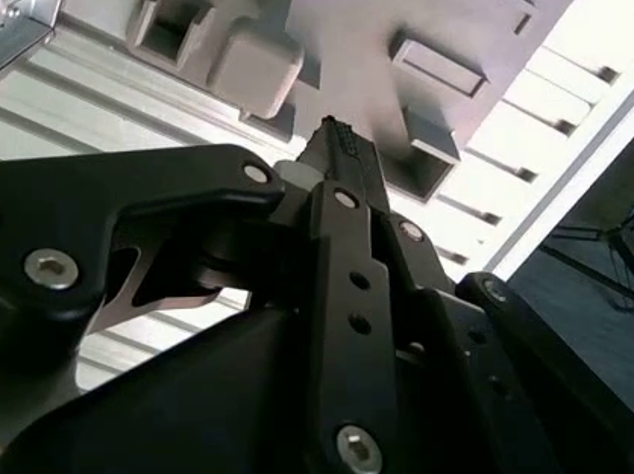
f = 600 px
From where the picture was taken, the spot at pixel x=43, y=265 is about 7.5 cm away.
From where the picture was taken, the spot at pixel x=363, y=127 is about 37.9 cm away.
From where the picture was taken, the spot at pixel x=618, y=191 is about 136.4 cm away.
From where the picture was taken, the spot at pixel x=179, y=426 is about 6.8 cm away.
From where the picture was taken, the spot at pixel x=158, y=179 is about 10.0 cm away.
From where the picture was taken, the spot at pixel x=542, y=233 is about 43.3 cm away.
